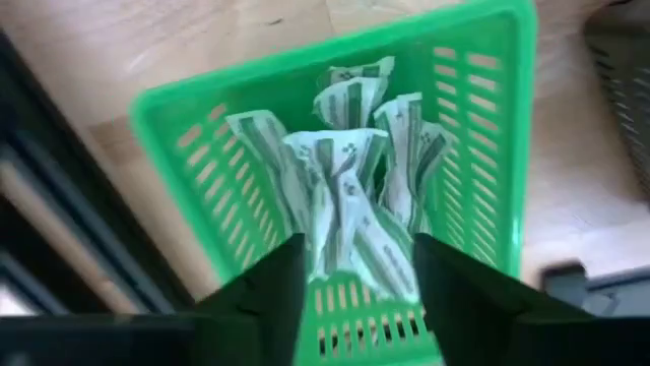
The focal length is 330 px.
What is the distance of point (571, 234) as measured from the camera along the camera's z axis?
0.625ft

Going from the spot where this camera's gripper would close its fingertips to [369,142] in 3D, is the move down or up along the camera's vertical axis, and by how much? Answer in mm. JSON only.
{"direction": "up", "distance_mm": 35}

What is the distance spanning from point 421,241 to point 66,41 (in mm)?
153

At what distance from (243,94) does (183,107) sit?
39 mm

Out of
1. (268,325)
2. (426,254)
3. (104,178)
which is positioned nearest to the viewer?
(268,325)

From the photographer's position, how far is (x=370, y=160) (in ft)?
0.410

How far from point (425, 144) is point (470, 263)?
0.070 meters

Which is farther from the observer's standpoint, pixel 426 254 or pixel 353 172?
pixel 353 172

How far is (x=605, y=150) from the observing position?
0.163 meters

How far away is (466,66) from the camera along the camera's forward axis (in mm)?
111

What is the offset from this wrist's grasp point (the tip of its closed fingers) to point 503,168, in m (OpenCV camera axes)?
(0.049, -0.025, 0.000)

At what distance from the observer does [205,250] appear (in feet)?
0.368

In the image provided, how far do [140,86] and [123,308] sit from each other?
142 mm

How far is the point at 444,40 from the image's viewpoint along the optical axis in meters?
0.118

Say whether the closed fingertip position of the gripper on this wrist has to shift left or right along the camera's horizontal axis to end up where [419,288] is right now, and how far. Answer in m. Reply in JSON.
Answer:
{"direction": "right", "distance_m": 0.018}

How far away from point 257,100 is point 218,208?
4.9cm

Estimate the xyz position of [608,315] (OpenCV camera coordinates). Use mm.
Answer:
(191, 88, 221)

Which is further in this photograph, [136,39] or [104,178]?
[104,178]

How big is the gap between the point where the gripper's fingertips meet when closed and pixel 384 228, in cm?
3.3

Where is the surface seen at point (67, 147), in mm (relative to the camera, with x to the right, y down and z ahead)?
(-112, -16, 140)

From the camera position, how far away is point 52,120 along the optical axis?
5.32 inches

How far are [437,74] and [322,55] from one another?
2.60 inches

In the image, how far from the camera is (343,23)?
5.09 inches

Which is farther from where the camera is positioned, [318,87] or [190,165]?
[318,87]

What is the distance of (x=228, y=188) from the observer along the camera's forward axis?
5.11 inches

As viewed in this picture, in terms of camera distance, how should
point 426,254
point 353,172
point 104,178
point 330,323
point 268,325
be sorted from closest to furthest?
point 268,325
point 426,254
point 353,172
point 104,178
point 330,323

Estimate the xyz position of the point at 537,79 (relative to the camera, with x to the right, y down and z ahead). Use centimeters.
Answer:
(9.3, -4.7, 14.4)
